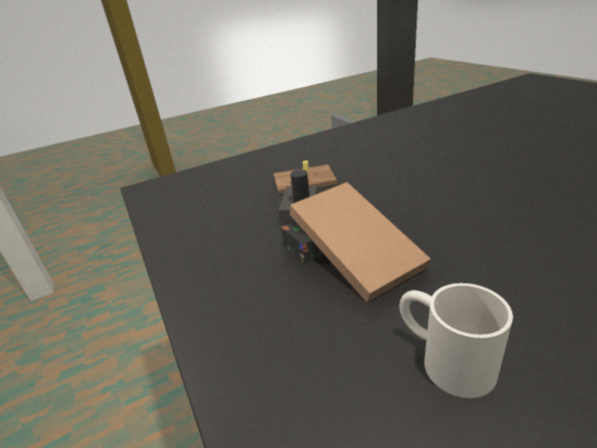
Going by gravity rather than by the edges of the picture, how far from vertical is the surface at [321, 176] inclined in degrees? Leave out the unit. 90
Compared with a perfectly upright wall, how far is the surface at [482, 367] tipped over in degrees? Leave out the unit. 0
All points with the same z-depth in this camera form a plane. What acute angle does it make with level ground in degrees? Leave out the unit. 58
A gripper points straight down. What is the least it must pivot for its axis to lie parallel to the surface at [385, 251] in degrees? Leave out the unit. 73
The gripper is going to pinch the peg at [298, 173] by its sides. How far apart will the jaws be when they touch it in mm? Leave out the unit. 29
